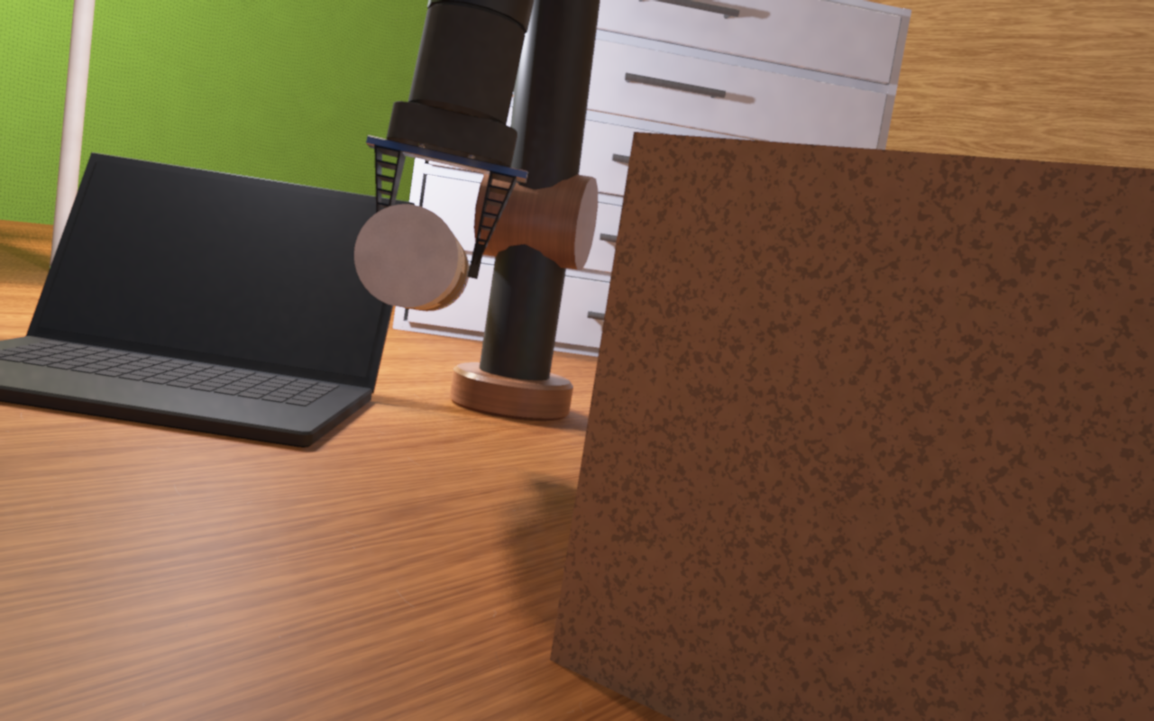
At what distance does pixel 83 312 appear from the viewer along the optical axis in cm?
92.3

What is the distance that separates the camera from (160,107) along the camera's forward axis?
9.254ft

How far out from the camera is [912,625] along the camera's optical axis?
1.077 ft

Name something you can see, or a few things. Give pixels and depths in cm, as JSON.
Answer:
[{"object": "bottle", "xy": [411, 259], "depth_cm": 58.2}]

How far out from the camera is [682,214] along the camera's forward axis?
380 mm

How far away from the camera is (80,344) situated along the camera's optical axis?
0.91 metres

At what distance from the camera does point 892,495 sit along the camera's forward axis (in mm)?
332

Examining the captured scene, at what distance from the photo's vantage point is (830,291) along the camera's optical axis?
345mm

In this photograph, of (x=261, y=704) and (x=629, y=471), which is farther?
(x=629, y=471)

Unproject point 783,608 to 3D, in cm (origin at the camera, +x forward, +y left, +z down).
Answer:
(35.6, -7.3, 8.8)

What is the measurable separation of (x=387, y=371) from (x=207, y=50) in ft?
7.20

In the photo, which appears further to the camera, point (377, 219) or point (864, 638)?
point (377, 219)

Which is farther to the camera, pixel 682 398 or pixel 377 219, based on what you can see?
pixel 377 219

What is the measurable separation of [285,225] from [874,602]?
765 millimetres

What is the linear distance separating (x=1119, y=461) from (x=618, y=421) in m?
0.18

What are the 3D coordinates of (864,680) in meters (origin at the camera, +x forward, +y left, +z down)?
(0.338, -0.097, 0.108)

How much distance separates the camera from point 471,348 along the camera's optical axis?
4.668ft

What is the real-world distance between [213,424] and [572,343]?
0.88 metres
